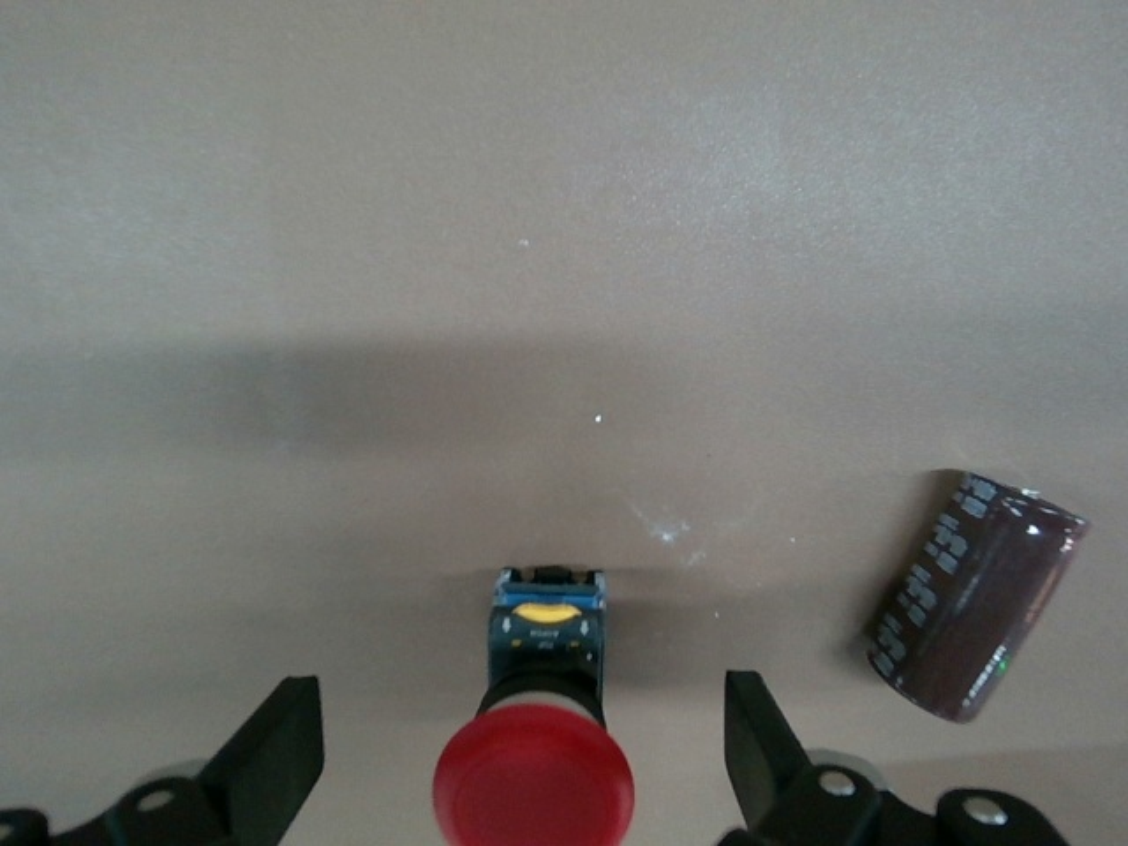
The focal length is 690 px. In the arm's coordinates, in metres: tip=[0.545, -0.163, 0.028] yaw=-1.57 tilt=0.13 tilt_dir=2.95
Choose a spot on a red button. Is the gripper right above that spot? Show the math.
Red button: pixel (531, 774)
Spot straight below the gripper: (526, 688)
Gap right in the image ≈ 0.005 m
Gap up in the image ≈ 0.009 m (measured parallel to the ground, though from here the point appears below the landing spot)
Image right, in the arm's axes = (cos(yaw), sin(yaw)) = (cos(-1.57), sin(-1.57)) = (0.001, -1.000)
Image up, in the arm's axes = (-sin(yaw), cos(yaw)) = (1.000, 0.001)
Move = gap right × image right + gap up × image up = 0.005 × (0.001, -1.000) + 0.009 × (1.000, 0.001) = (0.009, -0.005) m
Goal = tip + move = (0.545, -0.163) + (0.009, -0.005) = (0.554, -0.168) m
Length of the move = √(0.009² + (-0.005)²) = 0.010 m
Lined up (within 0.02 m)? 0.010 < 0.02, so yes
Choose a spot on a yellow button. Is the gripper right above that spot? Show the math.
Yellow button: pixel (550, 615)
Spot straight below the gripper: (526, 688)
Gap right in the image ≈ 0.006 m
Gap up in the image ≈ 0.019 m
Image right, in the arm's axes = (cos(yaw), sin(yaw)) = (cos(-1.57), sin(-1.57)) = (0.001, -1.000)
Image up, in the arm's axes = (-sin(yaw), cos(yaw)) = (1.000, 0.001)
Move = gap right × image right + gap up × image up = 0.006 × (0.001, -1.000) + 0.019 × (1.000, 0.001) = (0.019, -0.006) m
Goal = tip + move = (0.545, -0.163) + (0.019, -0.006) = (0.564, -0.169) m
Length of the move = √(0.019² + (-0.006)²) = 0.01992 m
Lined up (within 0.02 m)? 0.01992 < 0.02, so yes
